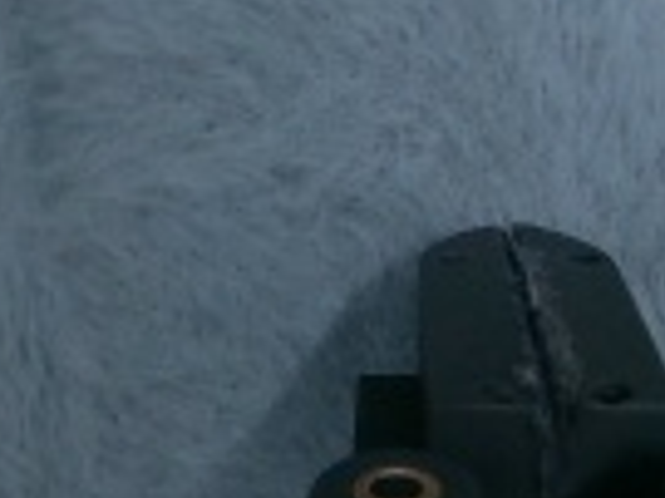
[request] Please determine whether the surface at (421, 436) is closer to the camera than the fuzzy grey fleece mitten at pixel (357, 81). Reply YES or NO.
[reply] YES.
[request] Report the depth value at the surface at (110, 470). Use cm.
[reply] 10.0
[request] depth from camera for the surface at (155, 406)
Use cm.
[reply] 10.3
